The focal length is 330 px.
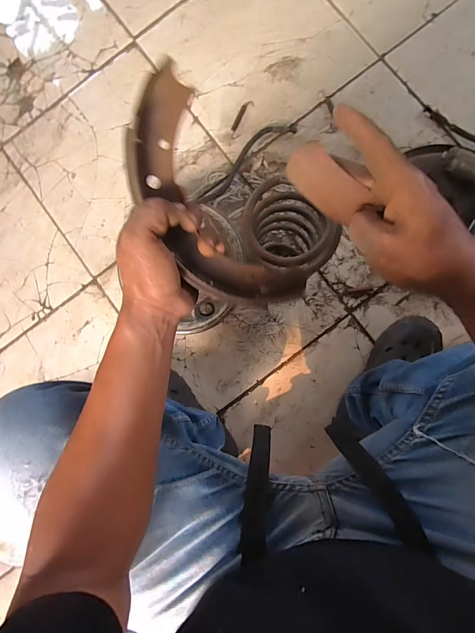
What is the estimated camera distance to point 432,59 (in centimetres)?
71.2

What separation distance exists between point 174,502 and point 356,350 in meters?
0.498

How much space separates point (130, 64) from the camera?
2.502 feet

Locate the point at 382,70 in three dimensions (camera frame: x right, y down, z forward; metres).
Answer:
(0.315, -0.534, 0.718)

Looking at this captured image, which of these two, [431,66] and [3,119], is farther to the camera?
[3,119]

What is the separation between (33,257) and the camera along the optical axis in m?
0.760

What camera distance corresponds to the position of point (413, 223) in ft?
0.724

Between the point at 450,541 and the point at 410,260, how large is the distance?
27.7 cm

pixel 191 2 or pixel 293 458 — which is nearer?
pixel 293 458

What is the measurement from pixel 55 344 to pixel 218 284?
0.586 meters

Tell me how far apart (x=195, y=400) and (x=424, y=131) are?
0.753 meters

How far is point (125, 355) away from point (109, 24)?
88.6cm

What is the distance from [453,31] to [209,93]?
54.0 centimetres

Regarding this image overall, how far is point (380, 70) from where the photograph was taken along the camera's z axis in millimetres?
720

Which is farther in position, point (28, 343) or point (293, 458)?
point (28, 343)

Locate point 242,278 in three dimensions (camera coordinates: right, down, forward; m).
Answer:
(0.005, -0.037, 0.322)

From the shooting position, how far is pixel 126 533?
0.852 feet

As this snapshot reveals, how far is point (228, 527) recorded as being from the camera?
346mm

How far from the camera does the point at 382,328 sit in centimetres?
69.4

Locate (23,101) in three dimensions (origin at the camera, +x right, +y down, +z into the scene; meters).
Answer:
(-0.506, -0.509, 0.785)

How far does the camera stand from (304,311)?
0.710m
